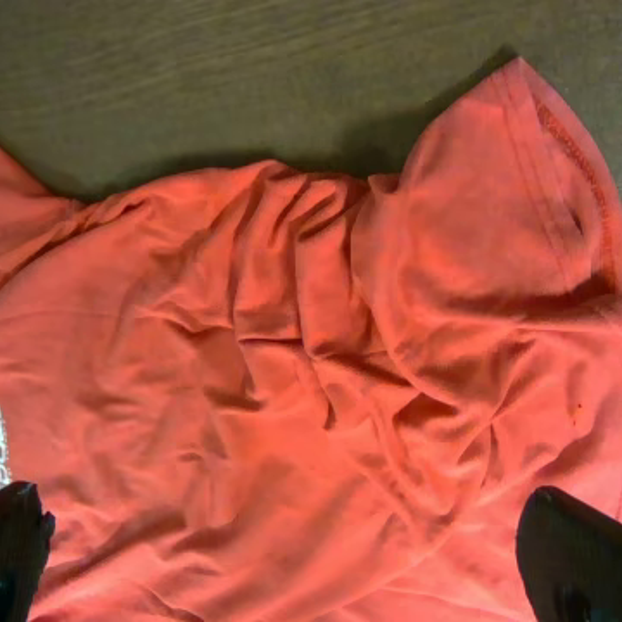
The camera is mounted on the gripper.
Looking down the gripper's axis, the fingertips are behind the fabric at pixel (289, 361) by 20.7 cm.
The left/right displacement of the fabric at pixel (289, 361) relative to the tool tip is 0.3 cm right.
